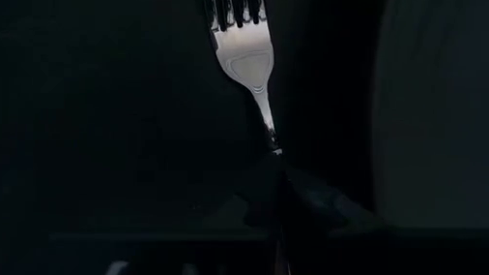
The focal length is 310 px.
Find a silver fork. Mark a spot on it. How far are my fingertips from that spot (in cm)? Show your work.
Where the fingertips would meet: pixel (280, 170), depth ≈ 11.0 cm
Silver fork: pixel (244, 47), depth ≈ 11.4 cm
Forward = object depth - fingertip depth = 11.4 - 11.0 = 0.4 cm
Right of the fingertips ≈ -1.3 cm
Down from the fingertips ≈ -4.4 cm
Straight-line distance = sqrt(forward^2 + right^2 + down^2) = sqrt(0.4^2 + (-1.3)^2 + (-4.4)^2) = 4.6 cm
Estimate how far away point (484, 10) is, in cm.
14.6
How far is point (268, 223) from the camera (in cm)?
6.2
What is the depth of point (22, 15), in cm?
9.5
